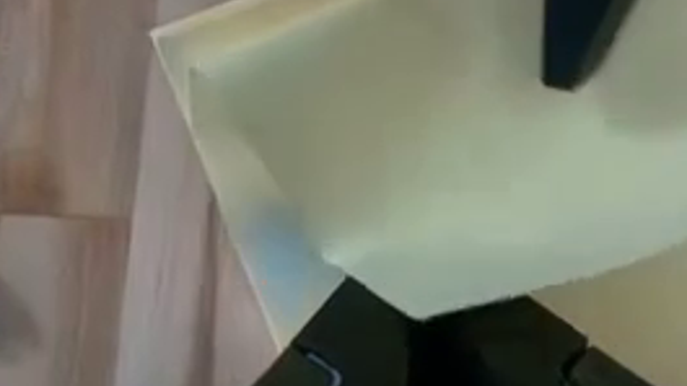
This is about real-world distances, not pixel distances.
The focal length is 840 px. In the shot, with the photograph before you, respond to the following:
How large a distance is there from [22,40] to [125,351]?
0.162 ft

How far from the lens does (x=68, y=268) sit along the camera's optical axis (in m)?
0.114

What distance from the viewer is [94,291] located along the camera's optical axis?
0.113m

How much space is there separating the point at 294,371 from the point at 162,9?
0.076 m

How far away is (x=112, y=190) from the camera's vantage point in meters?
0.118

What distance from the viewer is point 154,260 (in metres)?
0.115

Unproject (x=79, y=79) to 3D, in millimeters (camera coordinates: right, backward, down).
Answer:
(-39, -123, -17)

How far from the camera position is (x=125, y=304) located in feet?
0.372

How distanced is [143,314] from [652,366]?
6.9 cm

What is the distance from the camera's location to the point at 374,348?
0.075 meters

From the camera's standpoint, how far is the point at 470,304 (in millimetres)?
86

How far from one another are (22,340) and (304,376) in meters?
0.057

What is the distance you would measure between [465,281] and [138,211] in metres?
0.050

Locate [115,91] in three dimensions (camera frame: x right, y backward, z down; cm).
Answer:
(-3.3, -12.3, -1.5)

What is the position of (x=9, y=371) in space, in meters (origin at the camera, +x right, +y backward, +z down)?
(-0.043, -0.109, 0.023)

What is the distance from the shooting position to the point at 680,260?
0.393 ft

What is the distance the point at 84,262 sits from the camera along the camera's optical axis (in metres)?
0.115
